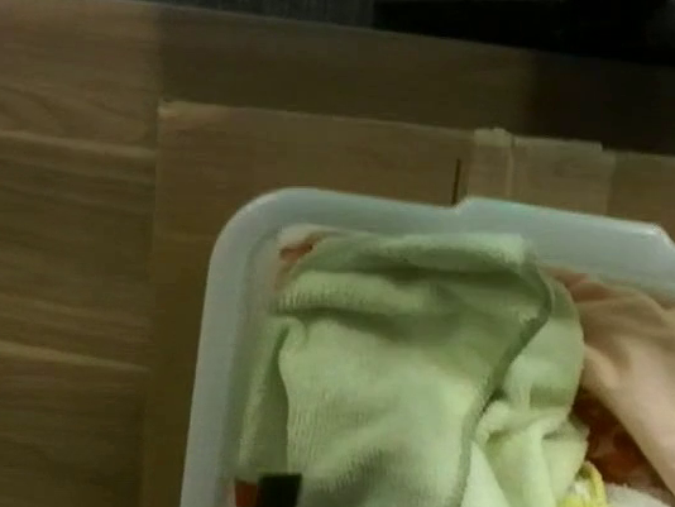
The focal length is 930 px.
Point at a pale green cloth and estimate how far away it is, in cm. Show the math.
Position in the image: (413, 376)
Edge pixels: (241, 449), (579, 468)
Apparent size = √((579 - 241)² + (468 - 449)²) = 339 px
Real size ≈ 14.3 cm
Depth = focal length × real size / apparent size = 930 × 14.3 / 339 = 39.2 cm
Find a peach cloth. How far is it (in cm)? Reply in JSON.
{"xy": [673, 376], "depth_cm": 39.5}
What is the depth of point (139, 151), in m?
0.714
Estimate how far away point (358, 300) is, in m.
0.373
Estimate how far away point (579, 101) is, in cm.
68.1
